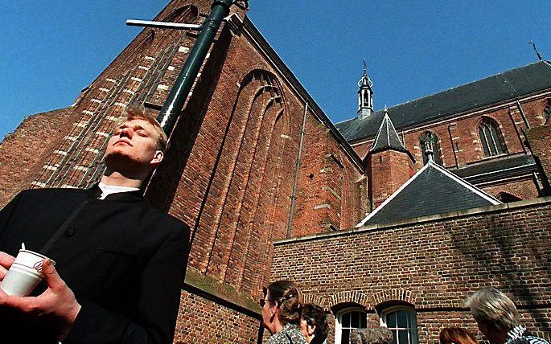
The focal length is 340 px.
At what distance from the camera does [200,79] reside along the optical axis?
9267 millimetres

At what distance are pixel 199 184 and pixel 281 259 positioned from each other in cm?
331

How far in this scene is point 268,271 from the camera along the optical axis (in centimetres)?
1143

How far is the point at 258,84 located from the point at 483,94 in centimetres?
1779

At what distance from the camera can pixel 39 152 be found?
13055 mm

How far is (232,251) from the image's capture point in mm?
10443

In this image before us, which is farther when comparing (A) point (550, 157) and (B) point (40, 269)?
(A) point (550, 157)

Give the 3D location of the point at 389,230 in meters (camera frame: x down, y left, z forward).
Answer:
(1.50, -2.97, 8.54)

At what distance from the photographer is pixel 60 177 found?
8.82 meters

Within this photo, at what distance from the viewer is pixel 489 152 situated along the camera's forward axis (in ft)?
63.6

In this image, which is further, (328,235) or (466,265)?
(328,235)

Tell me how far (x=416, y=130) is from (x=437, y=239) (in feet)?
56.5

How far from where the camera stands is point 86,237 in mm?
1333

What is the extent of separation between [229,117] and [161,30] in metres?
5.17

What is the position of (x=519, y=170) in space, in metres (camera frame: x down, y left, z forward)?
(-0.04, -11.18, 14.25)

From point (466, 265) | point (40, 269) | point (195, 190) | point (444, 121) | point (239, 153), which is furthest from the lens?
point (444, 121)

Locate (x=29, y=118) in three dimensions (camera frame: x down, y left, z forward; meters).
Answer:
(-2.01, 8.91, 13.77)

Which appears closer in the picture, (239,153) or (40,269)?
(40,269)

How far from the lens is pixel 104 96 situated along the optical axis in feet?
40.8

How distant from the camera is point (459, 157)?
19933 millimetres

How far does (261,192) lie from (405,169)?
8.58 meters

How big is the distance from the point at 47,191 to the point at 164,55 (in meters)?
10.9

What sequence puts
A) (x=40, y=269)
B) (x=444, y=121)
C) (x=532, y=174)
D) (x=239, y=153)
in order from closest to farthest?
(x=40, y=269), (x=239, y=153), (x=532, y=174), (x=444, y=121)
